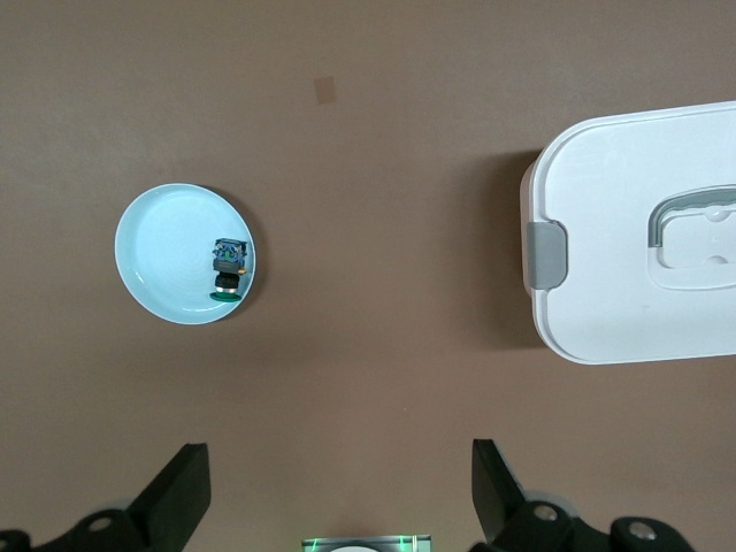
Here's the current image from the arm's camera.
Question: How much distance separates the camera from the plate? Use inches. Reply in plain English.
Answer: The camera is 23.2 inches from the plate.

Question: Does the plate surpass 15 inches in width? Return a boolean.
Answer: false

Question: Distance of the box from the lens? Use inches. Reply in plain English.
Answer: Around 16.1 inches.

